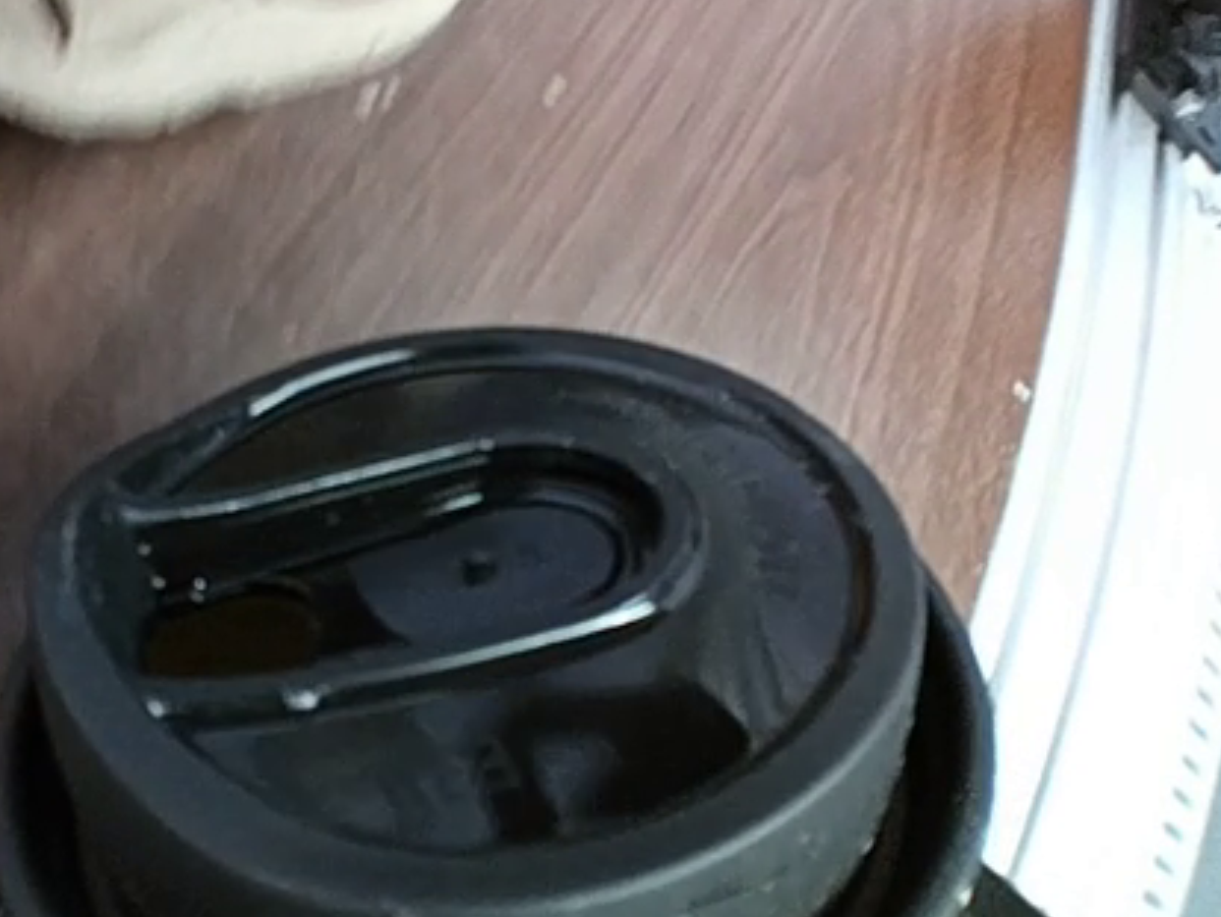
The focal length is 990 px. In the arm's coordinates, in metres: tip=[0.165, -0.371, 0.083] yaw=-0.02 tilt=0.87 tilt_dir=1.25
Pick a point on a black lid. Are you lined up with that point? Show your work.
Black lid: at (473, 664)
Spot straight below the gripper: (488, 846)
Error right in the image ≈ -0.013 m
Error up in the image ≈ 0.018 m
Image right, in the arm's axes = (cos(yaw), sin(yaw)) = (cos(-0.02), sin(-0.02)) = (1.000, -0.020)
Image up, in the arm's axes = (-sin(yaw), cos(yaw)) = (0.020, 1.000)
Move = error right × image right + error up × image up = -0.013 × (1.000, -0.020) + 0.018 × (0.020, 1.000) = (-0.013, 0.018) m
New position = tip + move = (0.165, -0.371) + (-0.013, 0.018) = (0.152, -0.353) m
Length of the move = √((-0.013)² + 0.018²) = 0.022 m
Lined up (within 0.02 m)? 0.022 ≥ 0.02, so no
